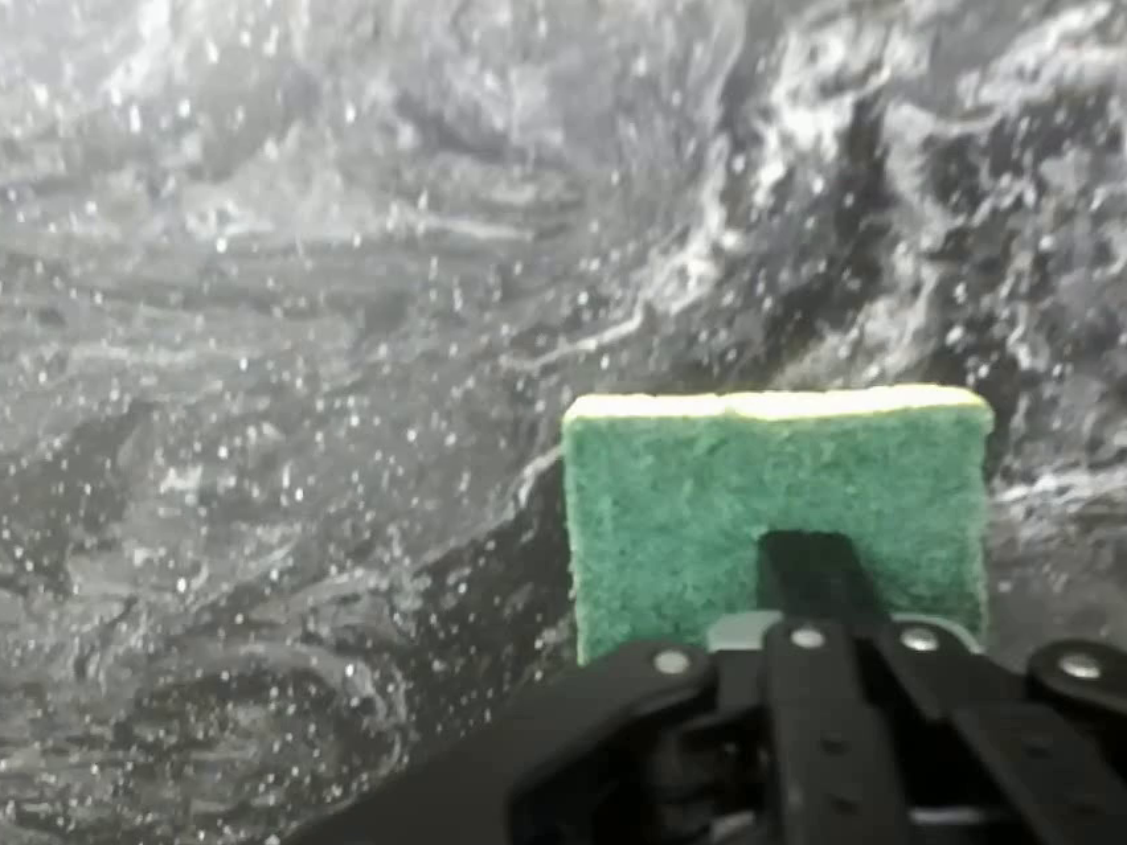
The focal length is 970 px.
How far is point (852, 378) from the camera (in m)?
0.17
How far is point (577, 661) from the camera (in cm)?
19.3
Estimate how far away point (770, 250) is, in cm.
16.3
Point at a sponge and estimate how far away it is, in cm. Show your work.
Position in the image: (668, 517)
Endpoints: (566, 529), (986, 511)
Size in the image = √((986 − 566)² + (529 − 511)²) = 420 px
True size ≈ 7.0 cm
Depth = focal length × true size / size in the image = 970 × 7.0 / 420 = 16.2 cm
